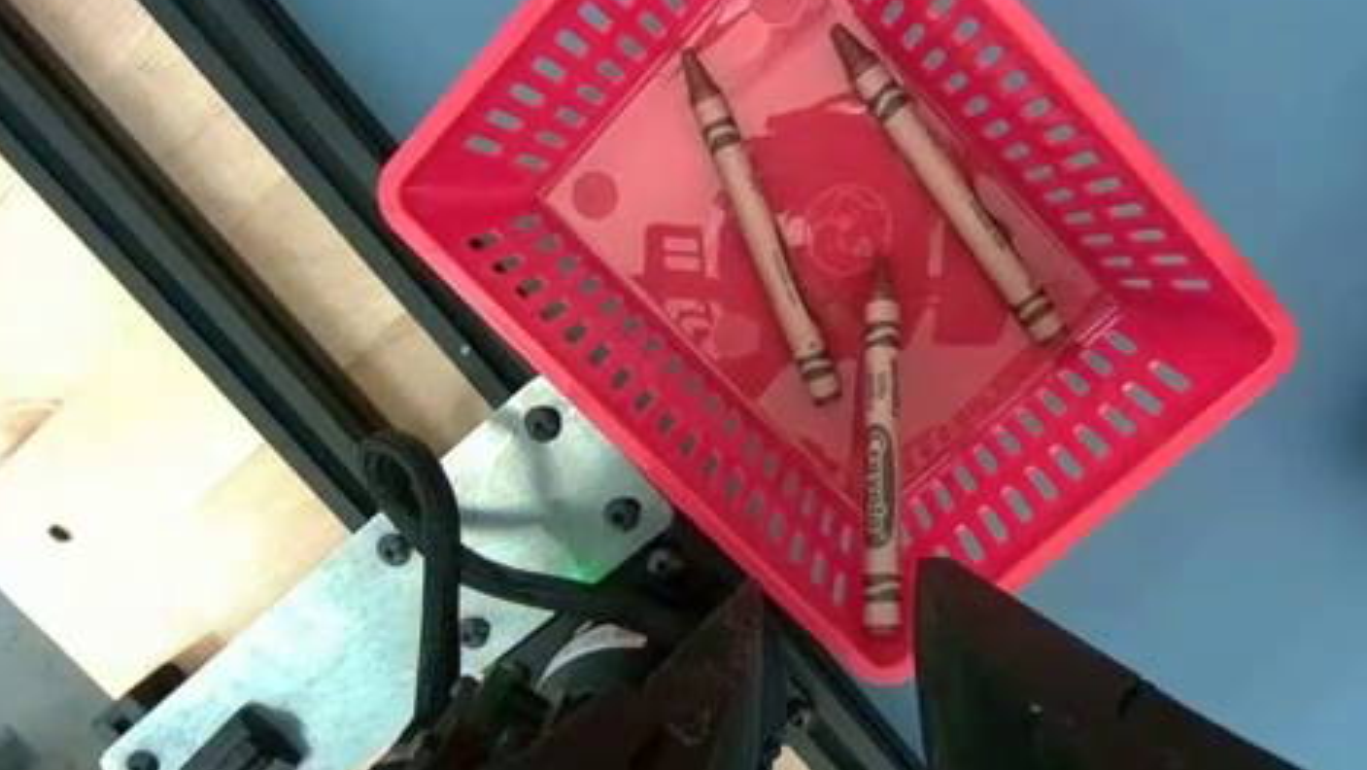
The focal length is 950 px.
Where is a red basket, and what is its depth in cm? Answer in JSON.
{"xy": [1068, 199], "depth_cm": 20.6}
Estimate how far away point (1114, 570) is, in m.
0.257
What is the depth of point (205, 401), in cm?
26.2
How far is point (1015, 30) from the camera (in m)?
0.167
